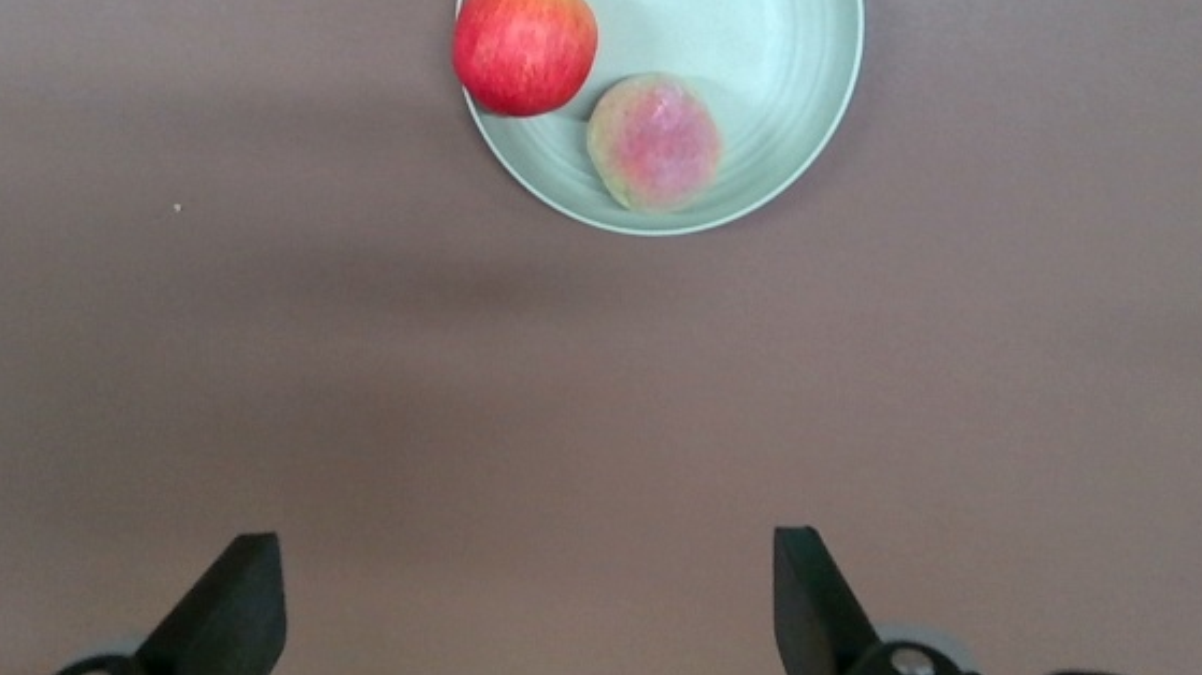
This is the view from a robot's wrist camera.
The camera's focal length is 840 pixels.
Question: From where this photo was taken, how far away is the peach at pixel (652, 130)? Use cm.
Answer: Roughly 44 cm from the viewpoint.

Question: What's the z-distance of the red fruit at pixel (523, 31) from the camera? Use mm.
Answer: Approximately 438 mm.

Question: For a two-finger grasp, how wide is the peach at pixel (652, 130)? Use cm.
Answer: Approximately 7 cm.

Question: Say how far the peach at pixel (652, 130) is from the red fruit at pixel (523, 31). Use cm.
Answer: Roughly 9 cm in a straight line.

